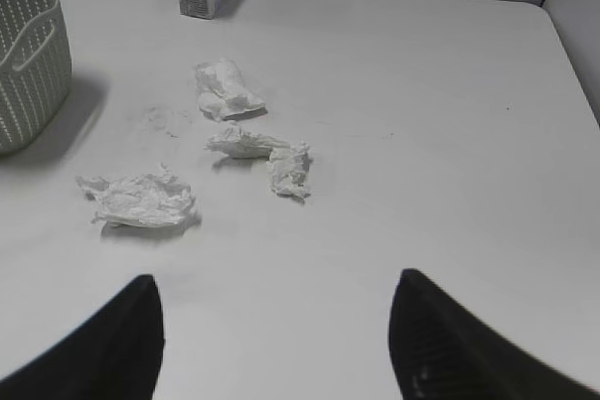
Seen from the gripper's frame, the fingertips reach the basket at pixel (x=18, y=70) by moving 7.5 inches left, 0.6 inches up and 11.3 inches forward.
